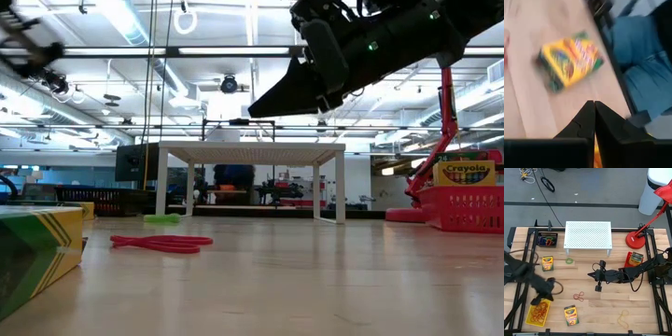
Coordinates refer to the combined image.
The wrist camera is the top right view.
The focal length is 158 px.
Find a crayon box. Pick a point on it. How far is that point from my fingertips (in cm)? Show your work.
Where the fingertips would meet: at (594, 109), depth ≈ 11.0 cm
Crayon box: at (569, 61), depth ≈ 25.6 cm
Ahead = object depth - fingertip depth = 25.6 - 11.0 = 14.6 cm
Right of the fingertips ≈ -2.8 cm
Down from the fingertips ≈ -5.2 cm
Straight-line distance = √(ahead² + right² + down²) = √(14.6² + (-2.8)² + (-5.2)²) = 15.7 cm
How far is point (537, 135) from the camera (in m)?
0.225
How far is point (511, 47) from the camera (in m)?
0.253
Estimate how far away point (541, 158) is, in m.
0.036
